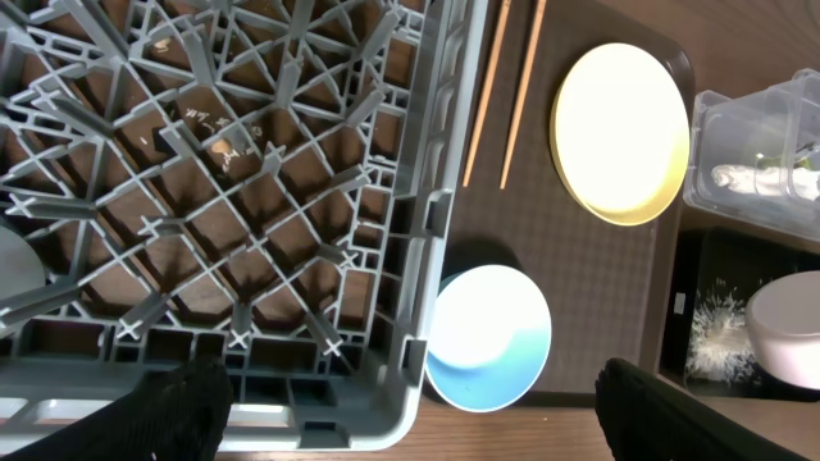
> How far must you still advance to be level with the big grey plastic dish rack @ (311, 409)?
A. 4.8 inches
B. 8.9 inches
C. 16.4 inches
A. 4.8 inches
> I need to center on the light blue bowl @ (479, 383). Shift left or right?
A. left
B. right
B. right
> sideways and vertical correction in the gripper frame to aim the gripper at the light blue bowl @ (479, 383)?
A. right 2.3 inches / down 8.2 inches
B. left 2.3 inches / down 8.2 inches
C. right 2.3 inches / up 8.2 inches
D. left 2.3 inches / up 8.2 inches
A. right 2.3 inches / down 8.2 inches
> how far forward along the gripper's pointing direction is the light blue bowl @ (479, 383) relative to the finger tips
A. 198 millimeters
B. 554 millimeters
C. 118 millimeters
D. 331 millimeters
A. 198 millimeters
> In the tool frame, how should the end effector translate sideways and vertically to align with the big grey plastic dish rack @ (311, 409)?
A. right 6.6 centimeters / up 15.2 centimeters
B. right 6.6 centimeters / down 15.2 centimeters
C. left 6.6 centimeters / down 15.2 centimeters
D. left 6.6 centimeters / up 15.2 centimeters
C. left 6.6 centimeters / down 15.2 centimeters
